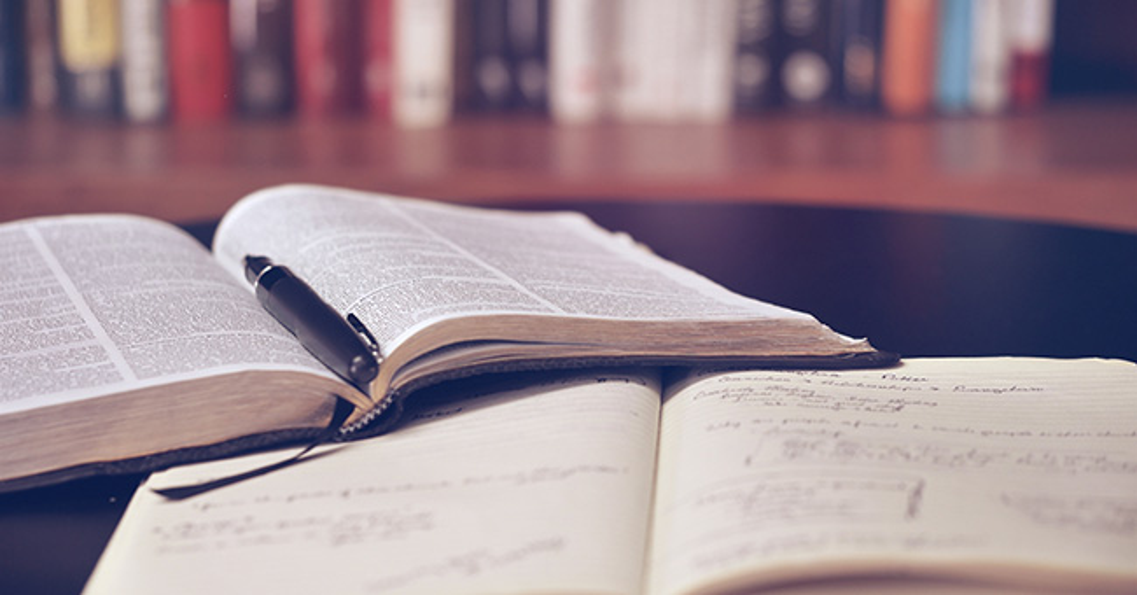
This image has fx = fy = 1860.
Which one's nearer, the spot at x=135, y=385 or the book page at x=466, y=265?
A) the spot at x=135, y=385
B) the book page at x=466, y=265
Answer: A) the spot at x=135, y=385
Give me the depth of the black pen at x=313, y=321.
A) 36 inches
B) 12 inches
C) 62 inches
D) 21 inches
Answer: D) 21 inches
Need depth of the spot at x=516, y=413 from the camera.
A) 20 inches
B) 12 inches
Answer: A) 20 inches
